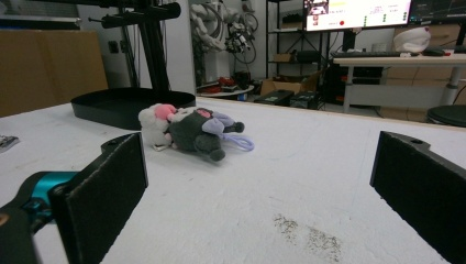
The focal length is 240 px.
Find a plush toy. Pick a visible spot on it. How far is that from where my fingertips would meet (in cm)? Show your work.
Where the fingertips would meet: at (251, 145), depth: about 11.2 cm
Plush toy: at (189, 129), depth: about 28.4 cm
Ahead = object depth - fingertip depth = 28.4 - 11.2 = 17.2 cm
Right of the fingertips: about -6.0 cm
Down from the fingertips: about -0.9 cm
Distance = sqrt(ahead^2 + right^2 + down^2) = sqrt(17.2^2 + (-6.0)^2 + (-0.9)^2) = 18.2 cm
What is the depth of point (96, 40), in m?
1.89
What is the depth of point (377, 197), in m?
0.21
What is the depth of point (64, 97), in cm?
182.2
